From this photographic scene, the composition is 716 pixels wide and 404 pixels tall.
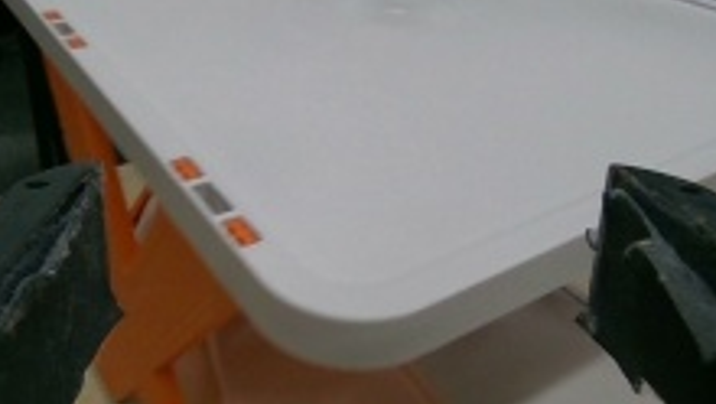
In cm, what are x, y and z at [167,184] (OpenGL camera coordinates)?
(-4.5, 0.4, -16.2)

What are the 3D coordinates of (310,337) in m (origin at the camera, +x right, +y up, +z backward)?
(-0.009, -0.024, -0.129)

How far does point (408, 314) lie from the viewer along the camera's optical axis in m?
0.127

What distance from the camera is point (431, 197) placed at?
0.161 metres

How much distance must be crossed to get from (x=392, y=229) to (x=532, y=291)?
31 millimetres

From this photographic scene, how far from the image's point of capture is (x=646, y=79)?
0.225 meters

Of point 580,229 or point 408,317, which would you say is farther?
point 580,229

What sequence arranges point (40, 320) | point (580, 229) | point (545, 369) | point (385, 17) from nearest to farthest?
point (40, 320) < point (580, 229) < point (385, 17) < point (545, 369)

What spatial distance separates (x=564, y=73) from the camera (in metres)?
0.226

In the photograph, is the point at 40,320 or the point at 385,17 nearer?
the point at 40,320

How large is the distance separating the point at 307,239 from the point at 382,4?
15.3 cm

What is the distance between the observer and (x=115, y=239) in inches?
8.73

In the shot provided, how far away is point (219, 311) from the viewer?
193mm

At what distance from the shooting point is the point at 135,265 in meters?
0.218

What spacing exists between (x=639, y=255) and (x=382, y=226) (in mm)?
66

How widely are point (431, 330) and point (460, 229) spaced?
0.089 ft

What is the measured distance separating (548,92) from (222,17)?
0.373 feet

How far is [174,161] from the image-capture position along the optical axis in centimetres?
16.3

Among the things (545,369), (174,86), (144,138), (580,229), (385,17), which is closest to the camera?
(580,229)

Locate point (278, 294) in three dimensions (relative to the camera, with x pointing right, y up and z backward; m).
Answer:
(-0.015, -0.017, -0.129)

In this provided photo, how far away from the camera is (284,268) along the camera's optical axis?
0.441 ft

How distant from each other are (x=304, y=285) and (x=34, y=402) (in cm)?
6.3

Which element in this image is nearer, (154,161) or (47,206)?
(47,206)
